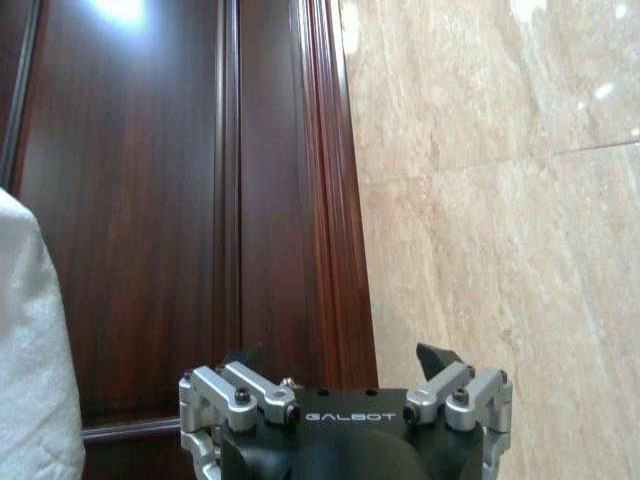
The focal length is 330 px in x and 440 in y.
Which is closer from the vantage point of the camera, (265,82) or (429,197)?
(429,197)

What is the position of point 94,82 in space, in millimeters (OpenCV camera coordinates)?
(-429, -224, 608)

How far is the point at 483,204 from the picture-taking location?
39.2cm

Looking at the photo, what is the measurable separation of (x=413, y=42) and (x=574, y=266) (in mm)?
295

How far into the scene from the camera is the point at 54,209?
54.9 centimetres

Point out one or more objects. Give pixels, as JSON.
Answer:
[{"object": "towel", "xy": [30, 351]}]

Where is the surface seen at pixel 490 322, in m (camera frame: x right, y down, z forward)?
(0.184, 0.066, 0.358)

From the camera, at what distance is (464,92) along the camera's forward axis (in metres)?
0.43

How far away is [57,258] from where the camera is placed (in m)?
0.53

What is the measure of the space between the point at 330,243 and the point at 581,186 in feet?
1.00

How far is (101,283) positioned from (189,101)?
0.27m

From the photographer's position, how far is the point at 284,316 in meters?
0.47

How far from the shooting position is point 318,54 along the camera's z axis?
1.450ft

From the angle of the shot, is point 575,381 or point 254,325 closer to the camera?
point 575,381

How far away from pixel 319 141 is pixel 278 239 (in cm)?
13.9

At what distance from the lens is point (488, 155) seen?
407 millimetres

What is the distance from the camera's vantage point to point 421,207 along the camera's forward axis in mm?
397

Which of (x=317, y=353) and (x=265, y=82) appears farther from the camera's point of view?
(x=265, y=82)
